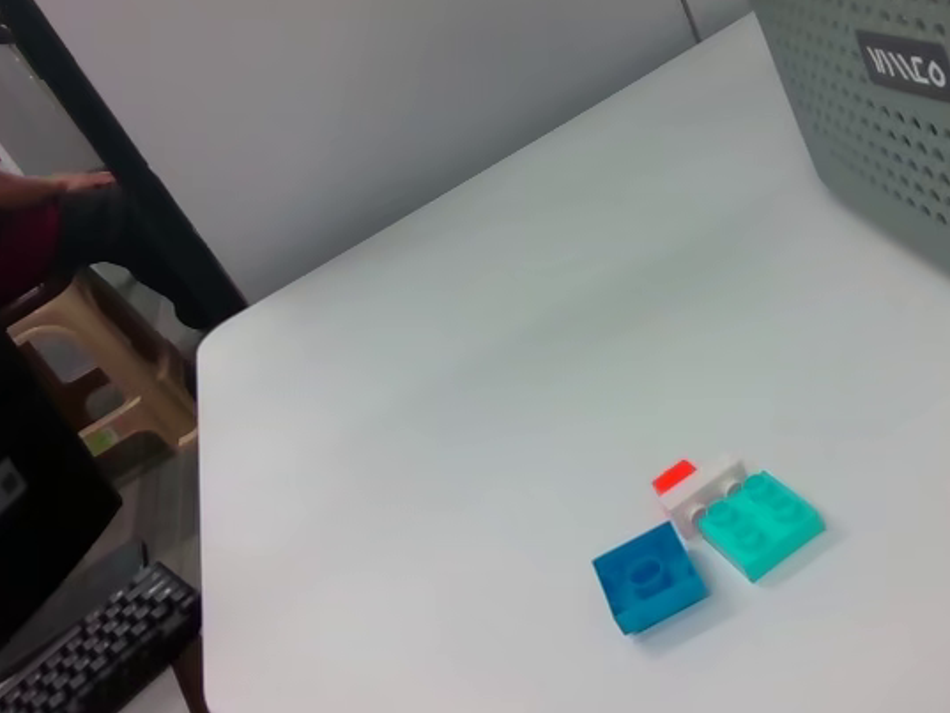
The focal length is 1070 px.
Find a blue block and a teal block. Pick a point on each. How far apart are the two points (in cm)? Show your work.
Blue block: pixel (651, 586), depth ≈ 35.7 cm
Teal block: pixel (765, 528), depth ≈ 35.9 cm
Gap across the image ≈ 4.3 cm
Depth gap = 35.9 − 35.7 = 0.2 cm
Distance = √(gap across the image² + depth gap²) = √(4.3² + 0.2²) = 4.3 cm
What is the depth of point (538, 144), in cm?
77.7
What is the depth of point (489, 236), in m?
0.683
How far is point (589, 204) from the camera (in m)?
0.652
